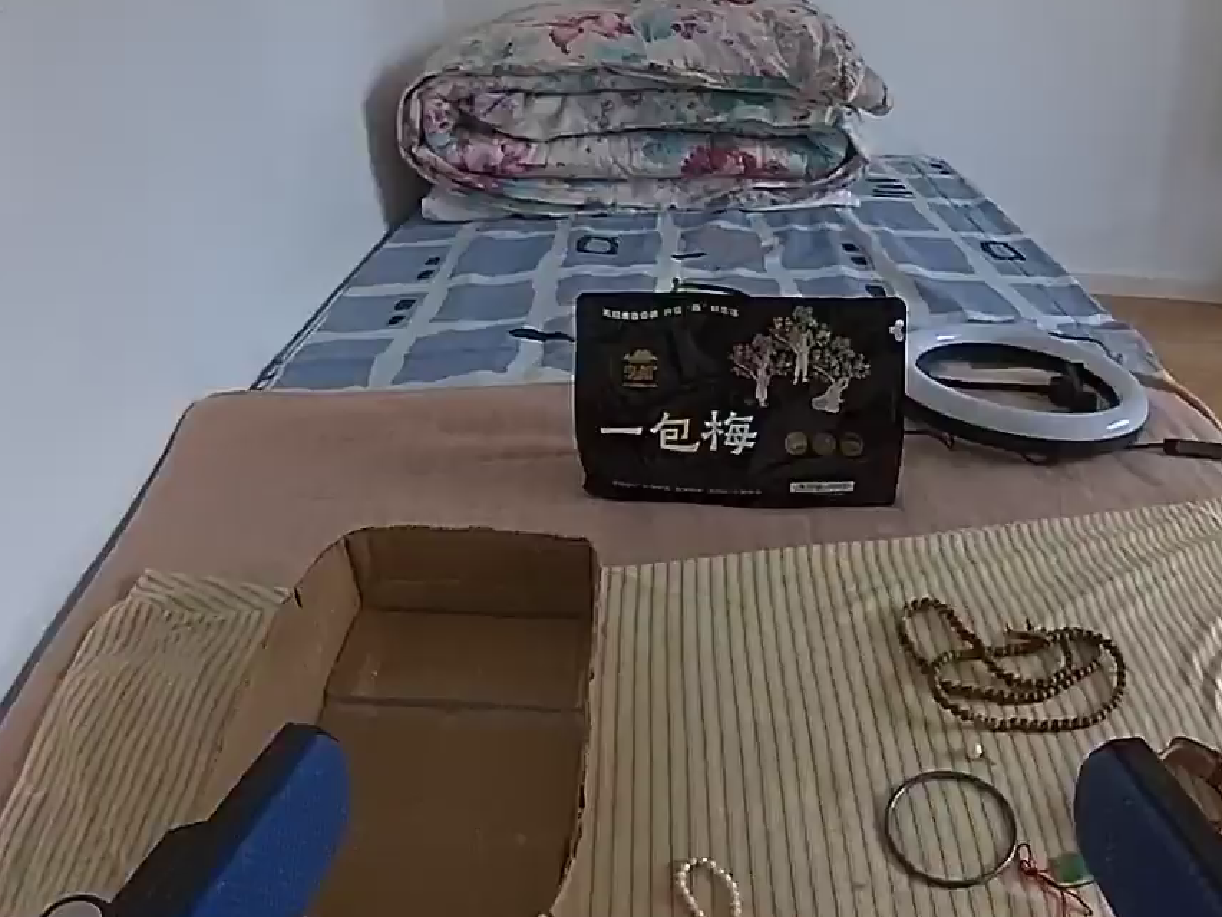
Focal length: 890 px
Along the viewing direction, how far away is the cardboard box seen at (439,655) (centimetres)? 50.3
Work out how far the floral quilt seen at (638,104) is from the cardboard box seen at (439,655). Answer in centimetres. 99.8
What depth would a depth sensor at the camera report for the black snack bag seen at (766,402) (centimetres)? 62.5
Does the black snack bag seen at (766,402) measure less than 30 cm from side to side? Yes
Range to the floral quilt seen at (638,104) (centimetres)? 123.8
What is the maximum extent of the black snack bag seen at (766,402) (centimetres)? 23.3
